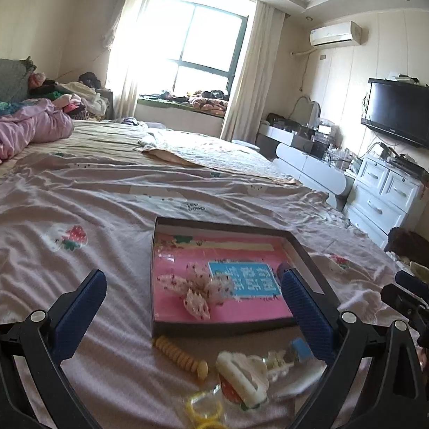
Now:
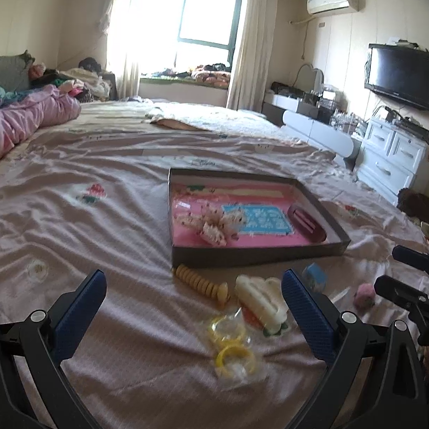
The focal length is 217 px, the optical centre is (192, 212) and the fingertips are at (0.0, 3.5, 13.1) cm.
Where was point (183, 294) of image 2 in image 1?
[162, 369]
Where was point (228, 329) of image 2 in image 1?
[206, 408]
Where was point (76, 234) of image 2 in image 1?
[53, 287]
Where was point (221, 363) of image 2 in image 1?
out of view
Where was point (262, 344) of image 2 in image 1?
[239, 418]
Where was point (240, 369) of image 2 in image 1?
out of view
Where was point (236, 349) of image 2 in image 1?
[212, 427]
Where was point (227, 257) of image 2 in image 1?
[210, 330]
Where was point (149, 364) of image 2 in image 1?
out of view
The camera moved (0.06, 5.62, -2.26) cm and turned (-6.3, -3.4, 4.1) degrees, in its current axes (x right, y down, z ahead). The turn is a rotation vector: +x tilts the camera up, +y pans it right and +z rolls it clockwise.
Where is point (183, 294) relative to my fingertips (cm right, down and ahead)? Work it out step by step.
Match in image 1: (162, 369)
Lens distortion: too large to triangulate
Depth by eye ≈ 23.2 cm
Right of the camera ≈ -1.0 cm
Down from the camera ≈ 9.3 cm
Offset = (right, down, depth) - fingertips = (-1.0, 9.3, 23.2) - (0.0, 3.5, 13.1) = (-1.0, 5.8, 10.1) cm
Between the fingers? no
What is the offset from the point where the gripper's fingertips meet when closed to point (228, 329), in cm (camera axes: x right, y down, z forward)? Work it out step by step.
Match in image 1: (206, 408)
Lens distortion: too large to triangulate
Depth by eye ≈ 18.5 cm
Right of the camera ≈ 3.5 cm
Down from the camera ≈ 11.3 cm
Offset = (right, down, depth) - fingertips = (3.5, 11.3, 18.5) - (0.0, 3.5, 13.1) = (3.5, 7.8, 5.4) cm
Between the fingers? no
